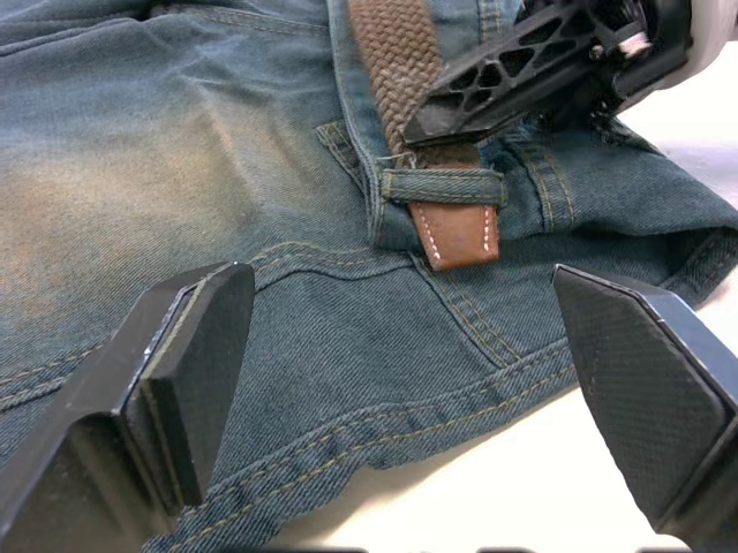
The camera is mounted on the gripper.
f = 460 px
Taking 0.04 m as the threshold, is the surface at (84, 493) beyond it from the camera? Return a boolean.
true

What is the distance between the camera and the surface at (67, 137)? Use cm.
21.9 cm

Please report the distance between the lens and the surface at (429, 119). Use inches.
6.9 in

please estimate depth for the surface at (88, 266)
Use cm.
17.2 cm

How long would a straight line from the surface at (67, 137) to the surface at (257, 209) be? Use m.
0.110 m

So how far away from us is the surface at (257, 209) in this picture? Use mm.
193 mm

